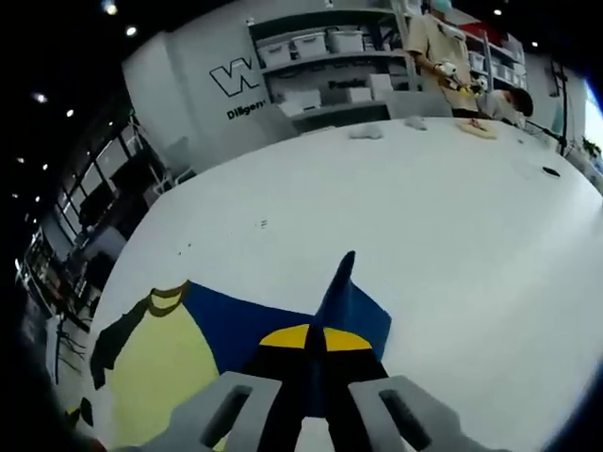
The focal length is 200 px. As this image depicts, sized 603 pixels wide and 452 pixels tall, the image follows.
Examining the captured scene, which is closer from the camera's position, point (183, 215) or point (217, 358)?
point (217, 358)

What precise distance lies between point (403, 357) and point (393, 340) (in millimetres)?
24

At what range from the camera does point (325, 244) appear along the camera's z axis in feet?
1.039

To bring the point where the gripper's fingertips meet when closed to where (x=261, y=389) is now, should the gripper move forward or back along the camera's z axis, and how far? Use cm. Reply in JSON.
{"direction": "back", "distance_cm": 7.6}

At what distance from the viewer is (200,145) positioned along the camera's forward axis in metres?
1.951

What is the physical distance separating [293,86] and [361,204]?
227.1cm

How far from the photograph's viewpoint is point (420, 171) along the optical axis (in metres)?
0.409

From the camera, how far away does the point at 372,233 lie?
309 millimetres

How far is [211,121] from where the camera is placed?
1932 millimetres

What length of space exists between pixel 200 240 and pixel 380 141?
61.7 cm

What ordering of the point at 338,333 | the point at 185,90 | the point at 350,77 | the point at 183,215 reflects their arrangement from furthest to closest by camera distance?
1. the point at 350,77
2. the point at 185,90
3. the point at 183,215
4. the point at 338,333

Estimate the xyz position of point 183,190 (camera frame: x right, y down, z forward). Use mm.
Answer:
(-594, -205, 757)

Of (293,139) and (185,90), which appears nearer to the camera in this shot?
(293,139)

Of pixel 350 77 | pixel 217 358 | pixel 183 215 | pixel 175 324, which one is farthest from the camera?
pixel 350 77

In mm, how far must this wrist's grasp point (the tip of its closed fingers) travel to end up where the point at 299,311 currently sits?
126

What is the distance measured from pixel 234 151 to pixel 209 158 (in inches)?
13.92

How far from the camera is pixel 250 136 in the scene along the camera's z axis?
2.169 metres

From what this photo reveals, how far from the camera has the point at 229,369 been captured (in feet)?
0.624

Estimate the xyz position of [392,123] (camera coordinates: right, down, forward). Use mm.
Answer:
(360, -505, 745)

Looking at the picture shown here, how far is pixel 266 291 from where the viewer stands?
0.908 feet

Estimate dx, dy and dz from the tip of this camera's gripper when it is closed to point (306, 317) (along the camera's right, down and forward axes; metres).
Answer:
(-0.019, 0.047, 0.104)

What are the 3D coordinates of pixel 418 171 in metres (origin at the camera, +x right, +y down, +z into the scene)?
(0.254, -0.152, 0.411)

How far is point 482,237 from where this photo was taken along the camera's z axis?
237 millimetres

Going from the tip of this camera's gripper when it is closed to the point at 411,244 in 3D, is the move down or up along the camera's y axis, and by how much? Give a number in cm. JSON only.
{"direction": "up", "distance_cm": 4.2}

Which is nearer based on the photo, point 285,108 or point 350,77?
point 285,108

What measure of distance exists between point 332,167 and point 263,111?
2094mm

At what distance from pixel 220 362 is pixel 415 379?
0.235m
